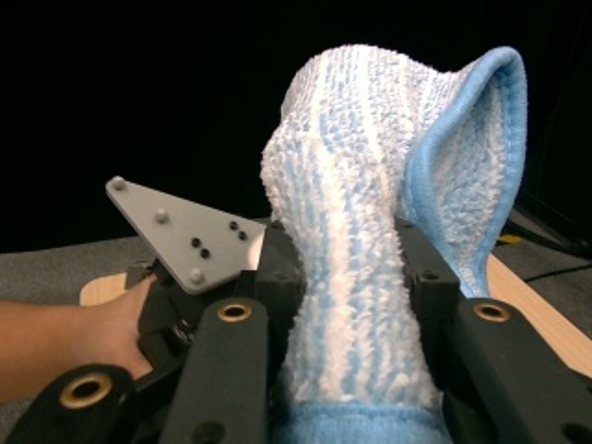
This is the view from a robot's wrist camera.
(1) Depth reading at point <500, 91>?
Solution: about 12.9cm
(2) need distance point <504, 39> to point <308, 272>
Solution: about 164.5cm
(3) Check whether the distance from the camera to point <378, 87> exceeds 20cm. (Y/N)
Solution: N
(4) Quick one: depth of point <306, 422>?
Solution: about 6.3cm
